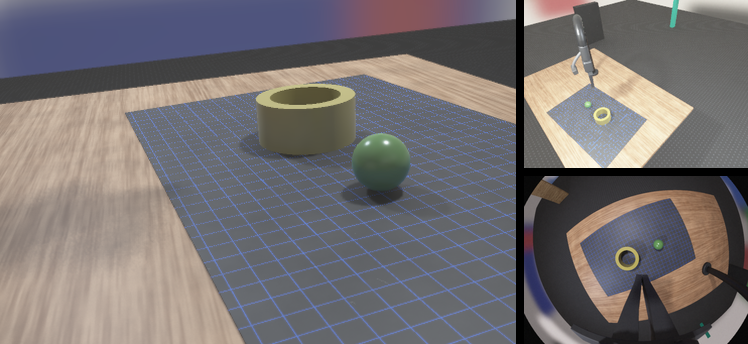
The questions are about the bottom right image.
The ball at (658, 244) and the spot at (563, 286) are 223.5 cm apart.
The camera is separated from the ball at (658, 244) by 31.7 cm.
For the spot at (696, 200) versus the spot at (597, 195), closer to the camera is the spot at (696, 200).
The camera sees the spot at (678, 247) at a depth of 36.0 cm.
Going straight from the spot at (678, 247) to the spot at (569, 305) covers 277.5 cm.
Between the spot at (563, 286) and the spot at (669, 307), the greater distance from the camera belongs to the spot at (563, 286).
In this image, the depth of the spot at (613, 267) is roughly 39.7 cm.
The real-world distance between the spot at (669, 307) and the spot at (613, 267) is approximately 46.6 cm.
